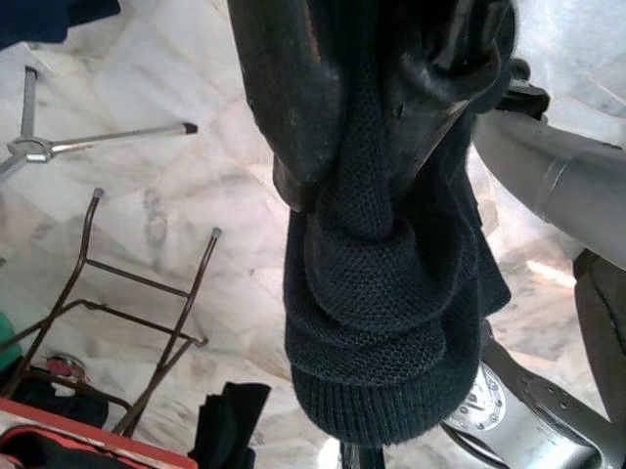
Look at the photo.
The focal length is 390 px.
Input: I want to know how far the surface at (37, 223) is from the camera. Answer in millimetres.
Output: about 1359 mm
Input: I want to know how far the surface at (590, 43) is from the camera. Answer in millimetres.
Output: about 764 mm
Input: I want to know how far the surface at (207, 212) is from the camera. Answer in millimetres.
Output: about 1206 mm
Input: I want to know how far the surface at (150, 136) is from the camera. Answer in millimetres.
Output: about 948 mm
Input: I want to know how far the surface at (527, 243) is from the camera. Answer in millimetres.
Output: about 1086 mm
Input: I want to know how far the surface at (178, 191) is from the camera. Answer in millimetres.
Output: about 1168 mm
